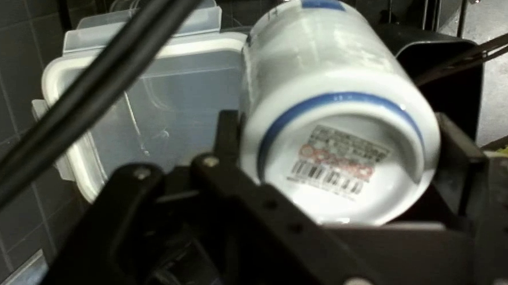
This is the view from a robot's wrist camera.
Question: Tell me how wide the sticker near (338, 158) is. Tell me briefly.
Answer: It's about 27 mm across.

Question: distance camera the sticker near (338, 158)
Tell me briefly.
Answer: Roughly 141 mm.

